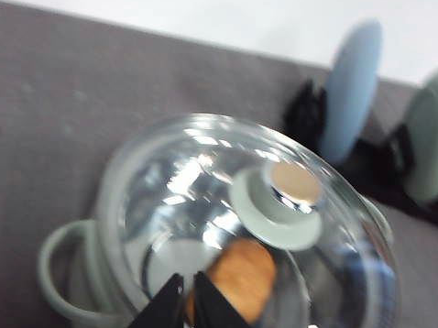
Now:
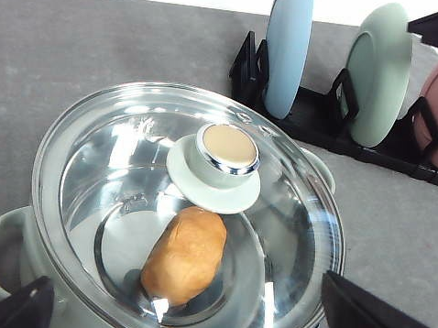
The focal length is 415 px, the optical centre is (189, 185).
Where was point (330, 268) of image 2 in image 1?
[382, 321]
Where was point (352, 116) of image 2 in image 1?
[407, 171]
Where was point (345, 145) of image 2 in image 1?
[397, 198]
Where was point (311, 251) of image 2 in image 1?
[360, 301]
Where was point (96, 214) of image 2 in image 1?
[145, 236]
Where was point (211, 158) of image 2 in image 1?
[276, 192]
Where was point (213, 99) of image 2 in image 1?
[277, 138]
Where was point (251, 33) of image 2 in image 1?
[313, 82]
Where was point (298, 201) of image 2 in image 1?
[351, 248]
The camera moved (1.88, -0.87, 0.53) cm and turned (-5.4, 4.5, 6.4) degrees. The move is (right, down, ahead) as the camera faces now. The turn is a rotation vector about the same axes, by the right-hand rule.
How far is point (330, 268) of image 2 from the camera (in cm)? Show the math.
Same point in image 1: (382, 321)
Lens distortion: small
Corrected for the turn = (382, 321) rotated by (5.4, -4.5, -6.4) degrees = (351, 256)
Disparity in x = 351 − 330 = 21 px
Pixels from centre = 351 − 189 = 162 px
Depth = (focal length × move right − pixels from centre × move ahead) / disparity = (415 × 1.88 − 162 × 0.53) / 21 = (780.2 − 85.86) / 21 = 694.34 / 21 = 33.1 cm
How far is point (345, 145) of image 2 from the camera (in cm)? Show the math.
Same point in image 1: (397, 198)
Lens distortion: small
Corrected for the turn = (397, 198) rotated by (5.4, -4.5, -6.4) degrees = (356, 138)
Disparity in x = 356 − 345 = 11 px
Pixels from centre = 356 − 189 = 167 px
Depth = (focal length × move right − pixels from centre × move ahead) / disparity = (415 × 1.88 − 167 × 0.53) / 11 = (780.2 − 88.51) / 11 = 691.69 / 11 = 62.9 cm
